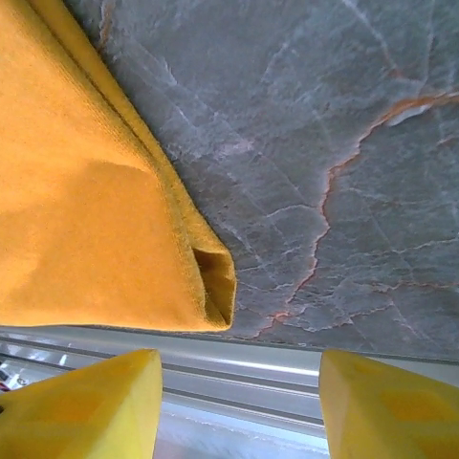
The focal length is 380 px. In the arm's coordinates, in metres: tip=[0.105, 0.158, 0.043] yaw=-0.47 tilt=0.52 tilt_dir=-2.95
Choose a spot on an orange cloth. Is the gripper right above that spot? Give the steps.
Orange cloth: at (67, 222)
Going straight down, the gripper lands at: (284, 276)
Gap right in the image ≈ -0.074 m
Gap up in the image ≈ 0.004 m
Image right, in the arm's axes = (cos(yaw), sin(yaw)) = (cos(-0.47), sin(-0.47)) = (0.892, -0.453)
Image up, in the arm's axes = (-sin(yaw), cos(yaw)) = (0.453, 0.892)
Move = gap right × image right + gap up × image up = -0.074 × (0.892, -0.453) + 0.004 × (0.453, 0.892) = (-0.064, 0.037) m
Target = tip + move = (0.105, 0.158) + (-0.064, 0.037) = (0.041, 0.195) m
Distance to move = √((-0.064)² + 0.037²) = 0.074 m
Lined up (within 0.02 m)? 0.074 ≥ 0.02, so no
